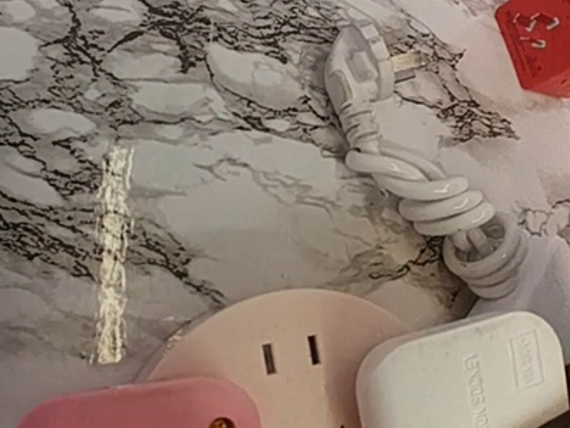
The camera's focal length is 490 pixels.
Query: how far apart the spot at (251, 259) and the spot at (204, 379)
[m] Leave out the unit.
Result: 0.067
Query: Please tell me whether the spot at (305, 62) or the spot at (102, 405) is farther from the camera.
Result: spot at (305, 62)
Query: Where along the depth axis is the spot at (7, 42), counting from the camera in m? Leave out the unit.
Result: 0.135
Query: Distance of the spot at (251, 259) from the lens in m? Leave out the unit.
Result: 0.159
